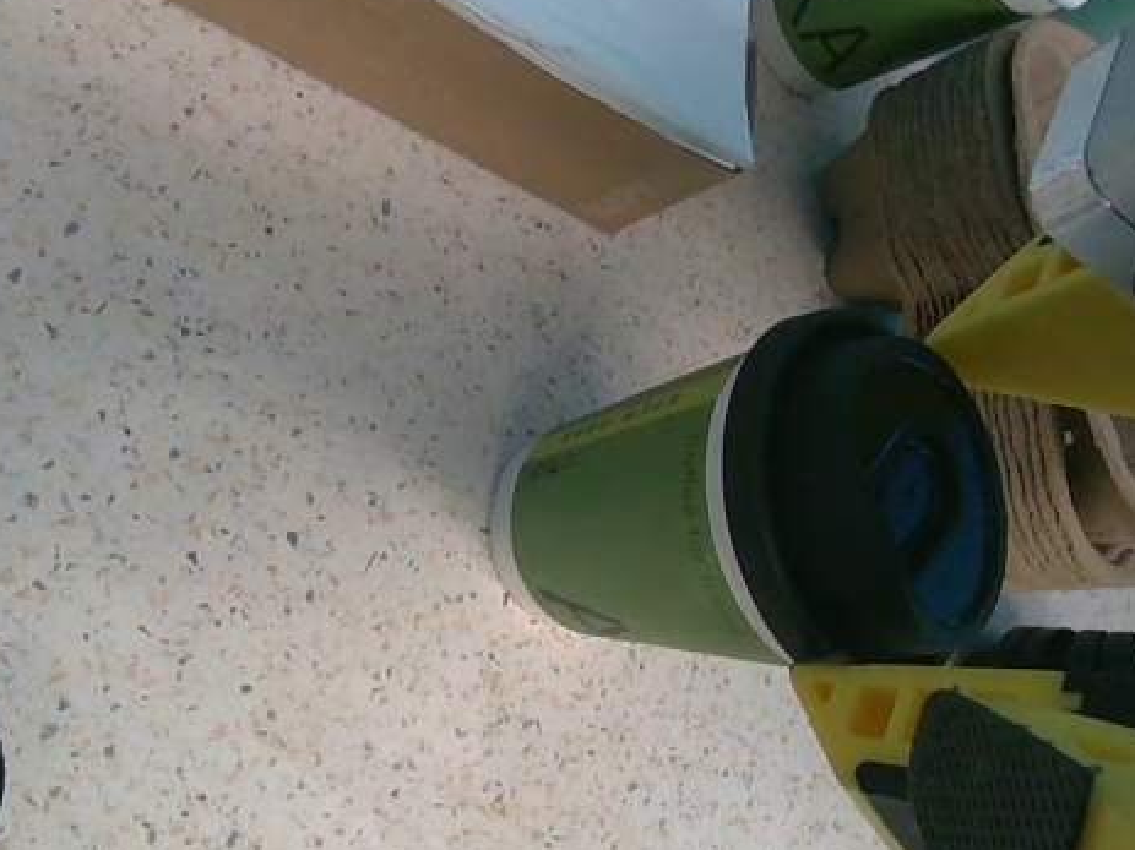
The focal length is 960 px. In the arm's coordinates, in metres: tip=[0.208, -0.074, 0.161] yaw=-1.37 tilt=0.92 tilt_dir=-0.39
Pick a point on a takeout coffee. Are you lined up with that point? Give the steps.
Takeout coffee: at (638, 530)
Where the gripper would land if lowered straight down: (58, 681)
Gap right in the picture ~ 0.110 m
Gap up in the picture ~ 0.035 m
Picture right, in the arm's axes = (cos(yaw), sin(yaw)) = (cos(-1.37), sin(-1.37)) = (0.199, -0.980)
Picture up, in the arm's axes = (-sin(yaw), cos(yaw)) = (0.980, 0.199)
Move = gap right * picture right + gap up * picture up = 0.110 * (0.199, -0.980) + 0.035 * (0.980, 0.199) = (0.056, -0.101) m
Target = tip + move = (0.208, -0.074) + (0.056, -0.101) = (0.264, -0.175) m
Distance to move = sqrt(0.056**2 + (-0.101)**2) = 0.115 m
Lined up (within 0.02 m)? 0.115 >= 0.02, so no
